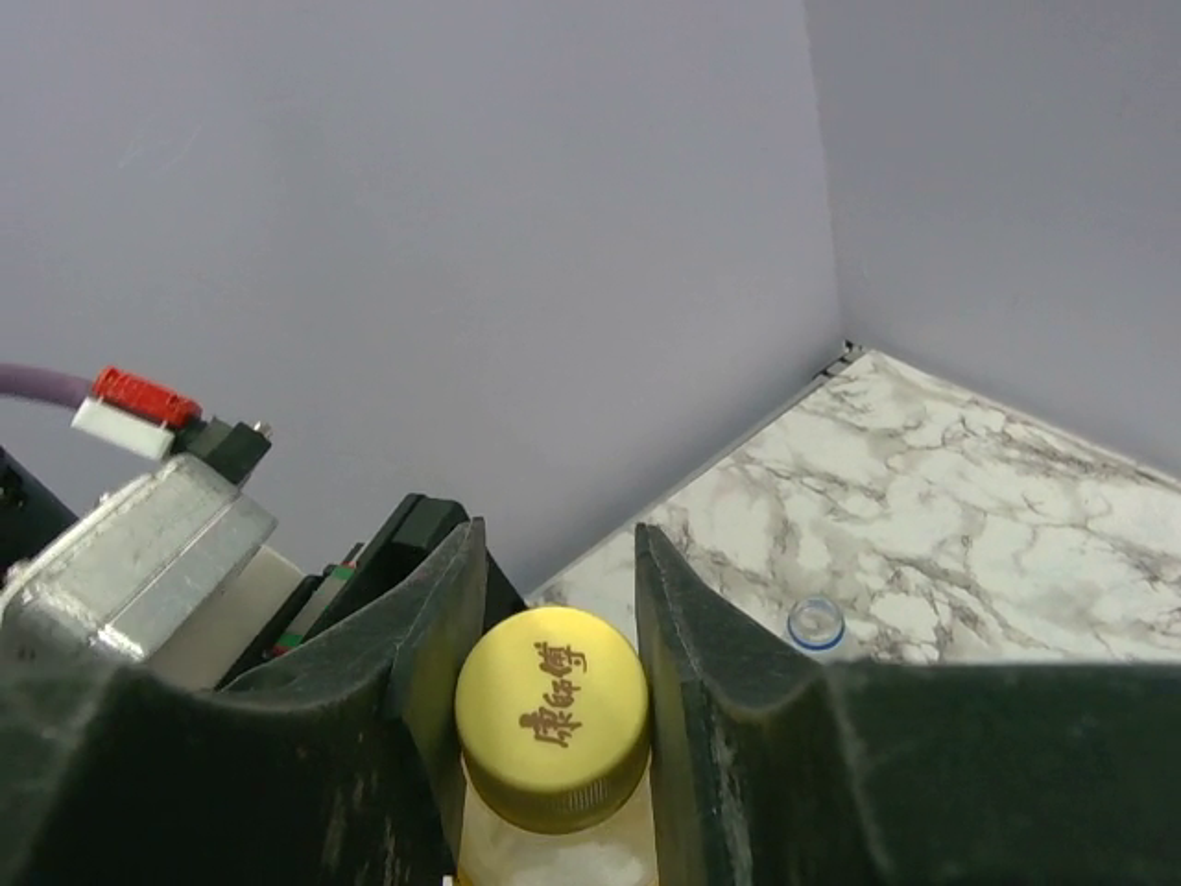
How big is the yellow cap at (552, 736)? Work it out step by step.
Physical size ~ 3.2 cm
Edge pixels: (552, 608), (552, 833)
Size in the image = 833 - 608 = 225 px
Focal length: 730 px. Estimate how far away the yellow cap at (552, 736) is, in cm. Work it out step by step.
Depth = focal length * physical size / size in the image = 730 * 3.2 / 225 = 10.4 cm
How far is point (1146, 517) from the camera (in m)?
0.615
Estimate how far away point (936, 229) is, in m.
0.694
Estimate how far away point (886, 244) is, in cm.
75.7
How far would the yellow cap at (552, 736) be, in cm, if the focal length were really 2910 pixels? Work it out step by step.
Depth = focal length * physical size / size in the image = 2910 * 3.2 / 225 = 41.4 cm
